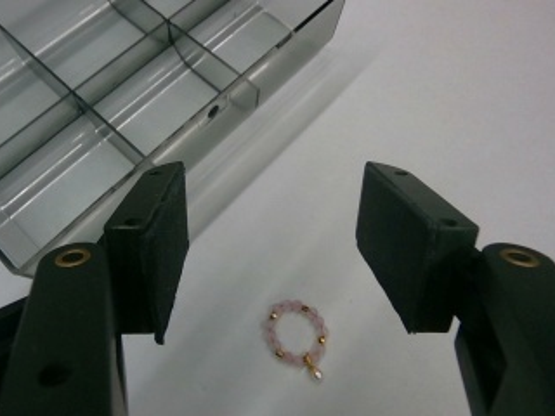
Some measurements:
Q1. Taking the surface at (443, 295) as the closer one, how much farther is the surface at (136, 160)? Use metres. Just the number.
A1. 0.091

